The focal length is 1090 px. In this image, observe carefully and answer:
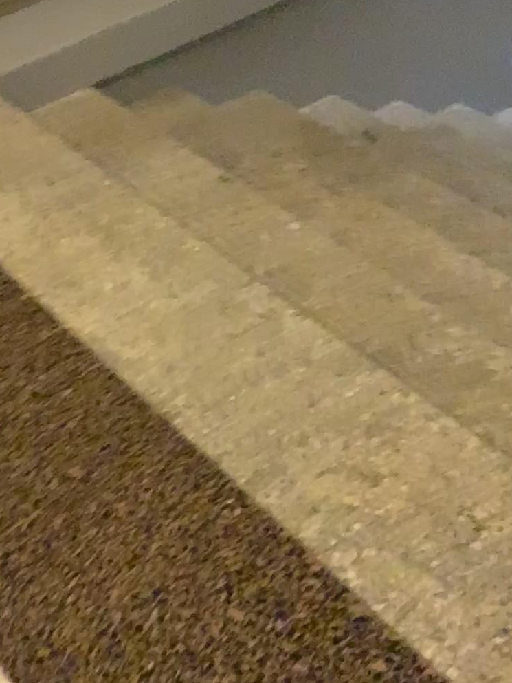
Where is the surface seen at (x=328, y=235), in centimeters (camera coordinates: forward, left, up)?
(259, -17, 25)

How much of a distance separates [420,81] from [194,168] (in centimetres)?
168

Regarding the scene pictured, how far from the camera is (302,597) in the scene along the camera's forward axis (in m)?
1.59

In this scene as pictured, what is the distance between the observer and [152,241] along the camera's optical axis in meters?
2.23

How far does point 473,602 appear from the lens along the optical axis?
1567 mm

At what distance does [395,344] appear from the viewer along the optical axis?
2189mm

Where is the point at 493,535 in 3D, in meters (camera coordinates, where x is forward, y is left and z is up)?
(1.66, -0.35, -0.29)

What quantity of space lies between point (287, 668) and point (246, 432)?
45 centimetres

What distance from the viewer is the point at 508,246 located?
9.35 ft

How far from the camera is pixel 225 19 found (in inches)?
130

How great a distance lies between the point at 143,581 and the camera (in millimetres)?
1618

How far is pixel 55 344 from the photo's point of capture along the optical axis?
2.02m

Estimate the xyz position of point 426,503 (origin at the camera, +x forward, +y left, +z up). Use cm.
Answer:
(171, -26, -25)

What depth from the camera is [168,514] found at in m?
1.71
